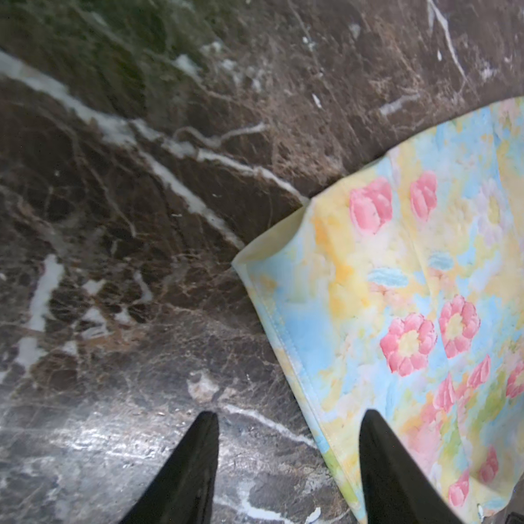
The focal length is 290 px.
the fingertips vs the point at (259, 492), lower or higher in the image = higher
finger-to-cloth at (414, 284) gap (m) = 0.14
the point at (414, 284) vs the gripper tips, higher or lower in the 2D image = higher
